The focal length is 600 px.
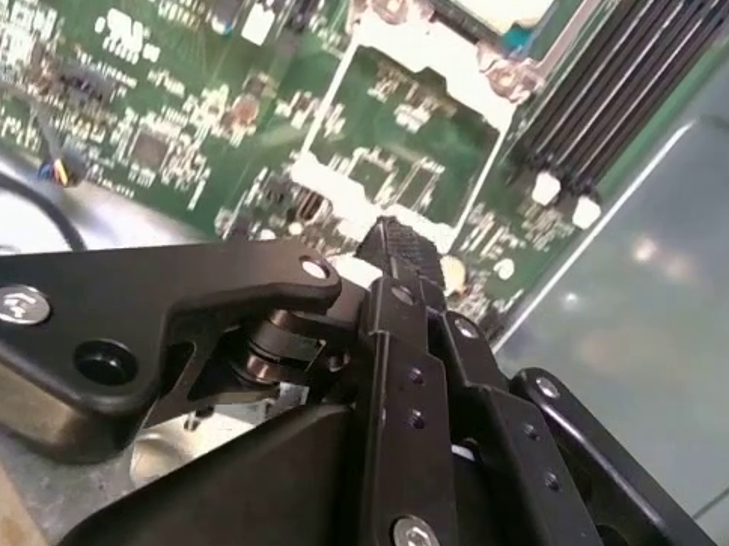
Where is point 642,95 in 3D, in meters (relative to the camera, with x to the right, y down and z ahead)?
(0.101, -0.065, 0.215)

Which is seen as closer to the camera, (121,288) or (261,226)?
(121,288)

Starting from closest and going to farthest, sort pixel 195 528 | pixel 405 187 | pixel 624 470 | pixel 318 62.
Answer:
pixel 195 528
pixel 624 470
pixel 318 62
pixel 405 187

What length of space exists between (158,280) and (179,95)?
0.450 feet

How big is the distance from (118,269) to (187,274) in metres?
0.01

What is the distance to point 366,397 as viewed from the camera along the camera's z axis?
0.09m

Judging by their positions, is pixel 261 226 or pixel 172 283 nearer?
pixel 172 283

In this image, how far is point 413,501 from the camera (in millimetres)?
68

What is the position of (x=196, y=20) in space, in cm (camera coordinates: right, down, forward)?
(-5.4, -8.2, 19.3)

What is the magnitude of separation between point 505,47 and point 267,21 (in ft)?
0.26

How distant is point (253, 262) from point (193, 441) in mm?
94

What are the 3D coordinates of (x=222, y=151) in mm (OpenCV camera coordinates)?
(-51, -44, 216)

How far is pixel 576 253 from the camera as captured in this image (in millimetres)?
243

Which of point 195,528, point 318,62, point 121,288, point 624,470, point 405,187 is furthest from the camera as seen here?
point 405,187

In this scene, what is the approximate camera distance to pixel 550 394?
115 millimetres

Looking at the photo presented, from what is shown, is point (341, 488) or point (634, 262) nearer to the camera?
point (341, 488)

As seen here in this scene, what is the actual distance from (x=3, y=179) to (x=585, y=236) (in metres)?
0.22

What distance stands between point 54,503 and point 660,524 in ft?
0.29

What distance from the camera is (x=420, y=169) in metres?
0.23

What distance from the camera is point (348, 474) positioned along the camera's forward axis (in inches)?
2.91

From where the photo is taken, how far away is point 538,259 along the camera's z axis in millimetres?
252

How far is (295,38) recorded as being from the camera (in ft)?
0.61

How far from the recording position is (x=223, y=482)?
66mm
